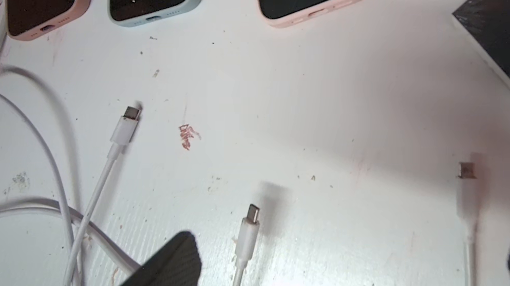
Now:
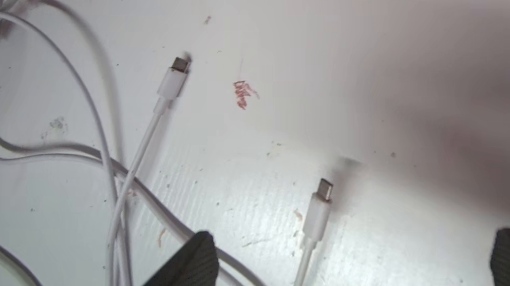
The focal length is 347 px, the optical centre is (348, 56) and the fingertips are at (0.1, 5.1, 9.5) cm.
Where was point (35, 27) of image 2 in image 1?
out of view
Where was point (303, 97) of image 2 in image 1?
[238, 134]
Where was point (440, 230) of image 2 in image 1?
[354, 241]
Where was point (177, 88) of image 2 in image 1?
[129, 134]
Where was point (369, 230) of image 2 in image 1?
[296, 248]
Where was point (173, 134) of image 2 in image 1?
[125, 178]
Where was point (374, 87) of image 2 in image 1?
[295, 120]
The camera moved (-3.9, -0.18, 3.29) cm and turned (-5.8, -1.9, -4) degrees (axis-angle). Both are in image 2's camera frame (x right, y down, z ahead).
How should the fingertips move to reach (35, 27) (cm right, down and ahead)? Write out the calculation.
Match in image 1: out of view, so can't triangulate
Depth ≈ 23.5 cm
Right of the camera ≈ -21.3 cm
Down from the camera ≈ -1.8 cm
From the fingertips = (right, down, depth) − fingertips = (-21.3, -1.8, 23.5) − (0.1, 5.1, 9.5) = (-21.4, -6.9, 14.0) cm
If I closed now, would that point be between the fingertips? no
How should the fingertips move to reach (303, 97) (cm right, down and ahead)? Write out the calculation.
Match in image 1: (238, 134)
Lens distortion: small
With the camera's turn undone = (238, 134) rotated by (5.8, 1.9, 4) degrees = (248, 90)
Disparity in x = 248 − 303 = -55 px
Pixels from centre = 248 − 348 = -100 px
Depth = (focal length × move right − pixels from centre × move ahead) ÷ disparity = (347 × (-3.9) − (-100) × 3.29) ÷ (-55) = (-1353.3 − (-329)) ÷ (-55) = -1024.3 ÷ (-55) = 18.6 cm
Right of the camera ≈ -2.4 cm
Down from the camera ≈ 2.0 cm
From the fingertips = (right, down, depth) − fingertips = (-2.4, 2.0, 18.6) − (0.1, 5.1, 9.5) = (-2.5, -3.1, 9.1) cm
If I closed now, would that point be between the fingertips? no
